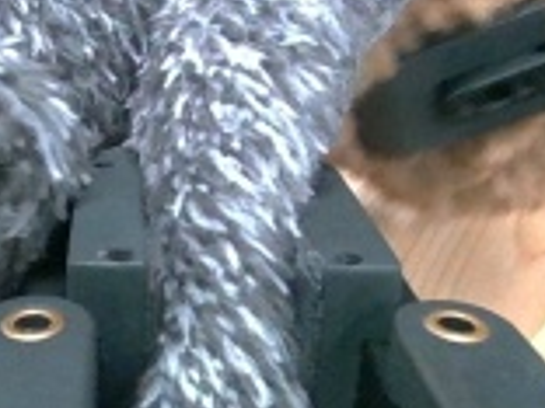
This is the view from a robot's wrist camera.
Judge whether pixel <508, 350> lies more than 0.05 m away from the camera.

Yes

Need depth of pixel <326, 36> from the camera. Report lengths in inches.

4 in

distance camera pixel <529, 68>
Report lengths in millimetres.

152 mm

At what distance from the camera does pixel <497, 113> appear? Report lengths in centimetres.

16 cm

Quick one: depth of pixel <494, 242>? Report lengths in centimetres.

22 cm

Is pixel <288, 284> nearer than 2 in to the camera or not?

No

